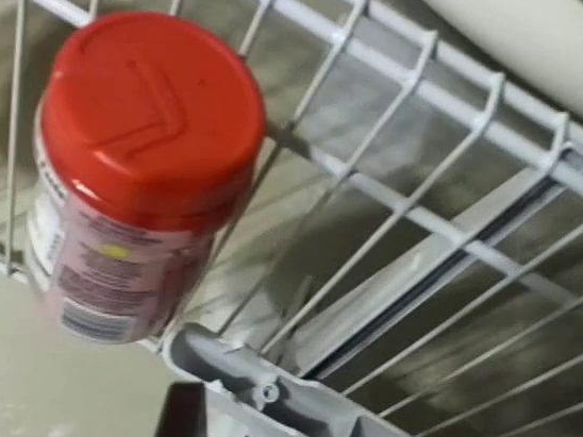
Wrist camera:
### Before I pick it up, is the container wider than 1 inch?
yes

